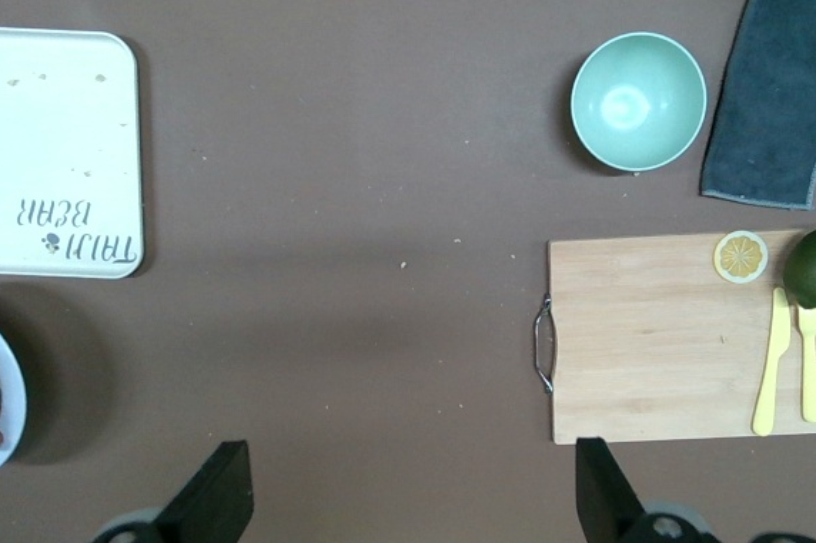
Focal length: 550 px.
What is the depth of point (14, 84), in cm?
58.8
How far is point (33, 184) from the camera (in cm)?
60.4
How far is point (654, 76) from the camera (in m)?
0.562
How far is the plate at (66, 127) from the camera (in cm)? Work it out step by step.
Actual size ≈ 26.5 cm
Opposite edges: (67, 32), (67, 275)
Apparent size = 275 − 32 = 243 px
Distance = focal length × actual size ÷ apparent size = 550 × 26.5 ÷ 243 = 60.0 cm
